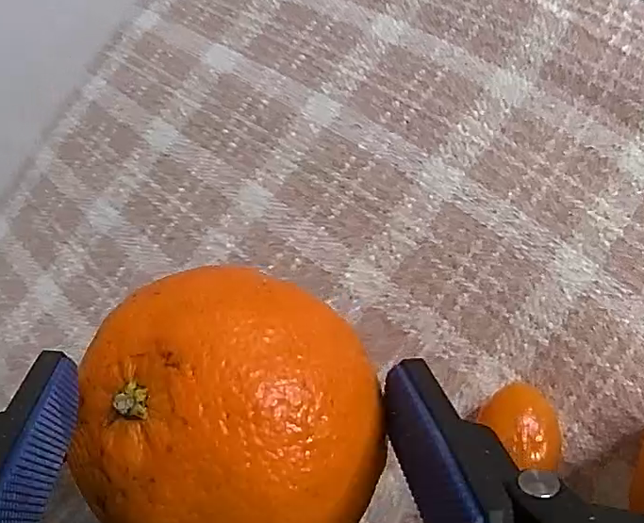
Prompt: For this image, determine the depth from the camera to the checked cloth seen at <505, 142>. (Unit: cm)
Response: 17.1cm.

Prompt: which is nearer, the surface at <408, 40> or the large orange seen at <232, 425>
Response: The large orange seen at <232, 425>.

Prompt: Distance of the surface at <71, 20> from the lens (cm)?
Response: 21.0cm.

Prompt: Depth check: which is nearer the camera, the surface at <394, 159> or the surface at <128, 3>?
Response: The surface at <394, 159>.

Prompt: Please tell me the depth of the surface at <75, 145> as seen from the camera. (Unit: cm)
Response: 22.7cm.

